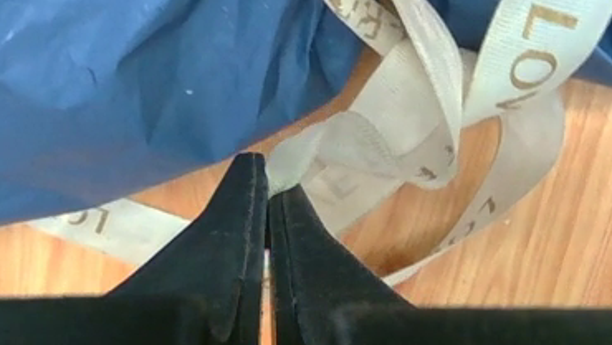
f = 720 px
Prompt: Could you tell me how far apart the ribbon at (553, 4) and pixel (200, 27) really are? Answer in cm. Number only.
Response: 8.6

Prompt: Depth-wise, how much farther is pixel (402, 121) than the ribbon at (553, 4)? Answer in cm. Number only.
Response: 3.6

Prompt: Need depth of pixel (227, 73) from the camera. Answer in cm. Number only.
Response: 19.3

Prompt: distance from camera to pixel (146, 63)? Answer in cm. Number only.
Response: 18.0

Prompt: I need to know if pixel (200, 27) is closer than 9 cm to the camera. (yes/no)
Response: No

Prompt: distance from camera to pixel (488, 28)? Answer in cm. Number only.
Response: 16.0

